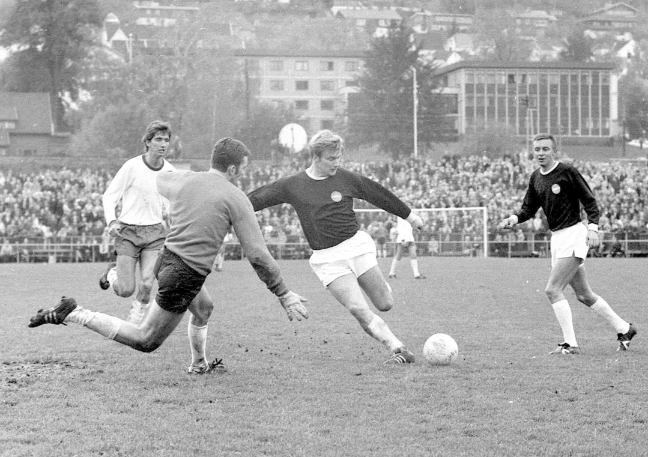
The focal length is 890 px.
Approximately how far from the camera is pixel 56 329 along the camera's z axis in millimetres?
10850

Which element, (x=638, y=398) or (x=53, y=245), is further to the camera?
(x=53, y=245)

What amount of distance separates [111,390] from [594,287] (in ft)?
41.3

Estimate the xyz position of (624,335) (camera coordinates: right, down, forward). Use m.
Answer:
(2.98, 1.07, 8.85)

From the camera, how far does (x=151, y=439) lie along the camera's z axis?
5.25 m

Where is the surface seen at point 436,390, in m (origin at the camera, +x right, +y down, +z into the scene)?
(0.84, 1.21, 6.68)

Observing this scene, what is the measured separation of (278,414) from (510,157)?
40.1 metres

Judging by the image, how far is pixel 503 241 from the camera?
32.9 m

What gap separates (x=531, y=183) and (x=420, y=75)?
6177 centimetres

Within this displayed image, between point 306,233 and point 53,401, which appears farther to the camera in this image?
point 306,233

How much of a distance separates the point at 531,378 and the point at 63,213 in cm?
2904

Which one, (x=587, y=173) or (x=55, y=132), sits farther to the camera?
(x=55, y=132)

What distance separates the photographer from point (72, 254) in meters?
31.7

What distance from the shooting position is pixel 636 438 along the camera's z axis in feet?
17.2

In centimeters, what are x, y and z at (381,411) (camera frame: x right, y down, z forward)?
(38, 123, 599)

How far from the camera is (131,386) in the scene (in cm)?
689

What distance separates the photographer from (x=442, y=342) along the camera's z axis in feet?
25.6

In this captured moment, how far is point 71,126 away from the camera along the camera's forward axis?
234 ft

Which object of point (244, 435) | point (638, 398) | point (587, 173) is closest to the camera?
point (244, 435)

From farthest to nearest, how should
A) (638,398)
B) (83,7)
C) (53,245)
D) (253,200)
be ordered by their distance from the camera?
1. (83,7)
2. (53,245)
3. (253,200)
4. (638,398)

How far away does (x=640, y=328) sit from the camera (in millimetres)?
10763

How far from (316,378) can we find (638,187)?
33.8 metres

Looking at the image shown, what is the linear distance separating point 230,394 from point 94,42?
6751 cm
